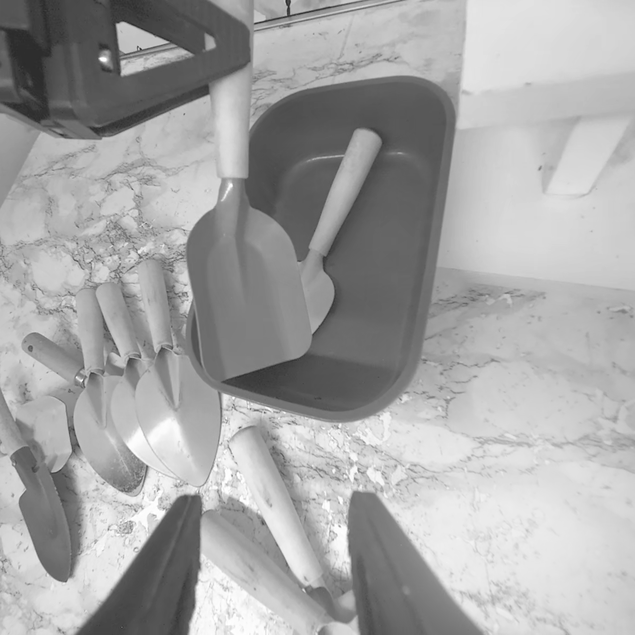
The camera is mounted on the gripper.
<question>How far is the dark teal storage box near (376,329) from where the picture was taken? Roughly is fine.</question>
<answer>0.27 meters</answer>
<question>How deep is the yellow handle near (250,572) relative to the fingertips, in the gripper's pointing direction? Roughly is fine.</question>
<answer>0.07 meters</answer>
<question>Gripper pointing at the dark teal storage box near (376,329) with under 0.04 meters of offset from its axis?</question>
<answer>no</answer>
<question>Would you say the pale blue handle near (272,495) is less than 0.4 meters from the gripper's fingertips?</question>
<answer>yes</answer>
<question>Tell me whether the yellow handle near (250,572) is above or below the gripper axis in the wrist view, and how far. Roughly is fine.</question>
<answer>down: 0.15 meters</answer>
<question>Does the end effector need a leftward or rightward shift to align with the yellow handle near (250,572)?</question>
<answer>left</answer>
